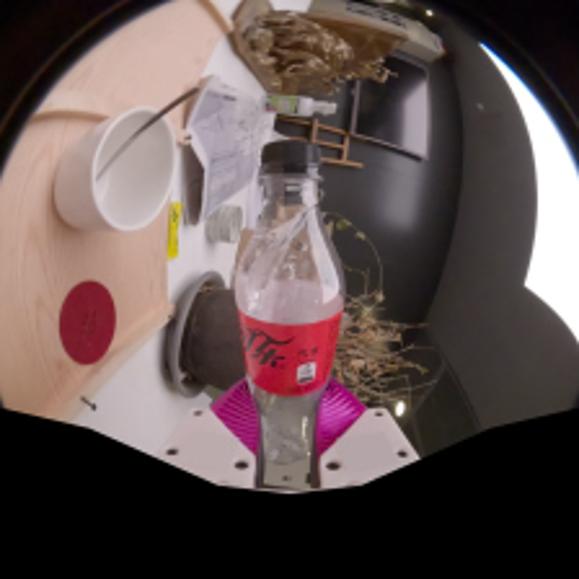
Q1. How far is the white cup seen at (x=130, y=169) away from the surface at (x=143, y=249)? Reply in plain English.
A1. Somewhere around 0.128 m.

Q2. Say the depth of the white cup seen at (x=130, y=169). Reply in plain English.
A2. It's about 0.139 m away.

Q3. What's the additional depth of the surface at (x=189, y=200) compared with the surface at (x=143, y=249)? Reply in plain English.
A3. I'd say 0.094 m.

Q4. Quick check: how far is the surface at (x=189, y=200) from the surface at (x=409, y=339)? Reply in plain English.
A4. I'd say 3.150 m.

Q5. Depth-wise, how much farther is the surface at (x=399, y=249) than the surface at (x=259, y=107)? Reply in plain English.
A5. 1.829 m more distance.

Q6. How far away does the surface at (x=425, y=174) sit from the point where this was shot? Reply in plain English.
A6. Around 1.933 m.

Q7. need distance the surface at (x=425, y=174) to the surface at (x=399, y=249)
Reply in plain English.
A7. I get 0.949 m.

Q8. What's the z-distance of the surface at (x=466, y=347) from the camera? Reply in plain English.
A8. The depth is 1.655 m.

